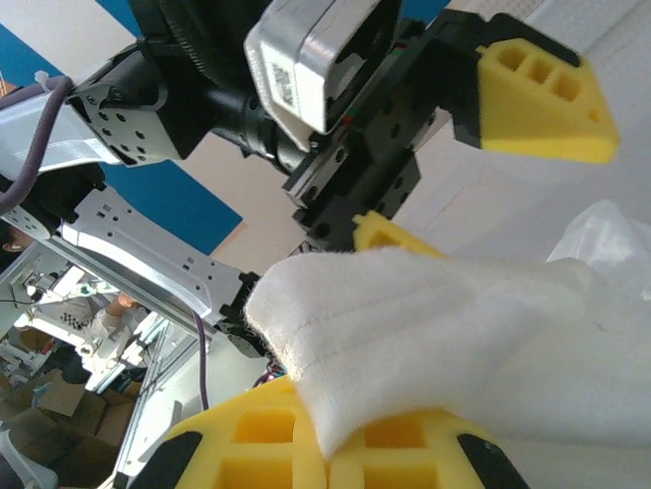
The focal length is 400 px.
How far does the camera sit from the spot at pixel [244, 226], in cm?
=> Around 79.0 cm.
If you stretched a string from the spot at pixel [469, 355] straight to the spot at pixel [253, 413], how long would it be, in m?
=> Around 0.041 m.
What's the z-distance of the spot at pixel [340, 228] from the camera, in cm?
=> Around 14.8 cm.
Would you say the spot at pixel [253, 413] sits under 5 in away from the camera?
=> Yes.
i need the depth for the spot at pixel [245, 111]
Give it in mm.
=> Around 204 mm.
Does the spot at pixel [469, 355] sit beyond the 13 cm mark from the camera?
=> No.
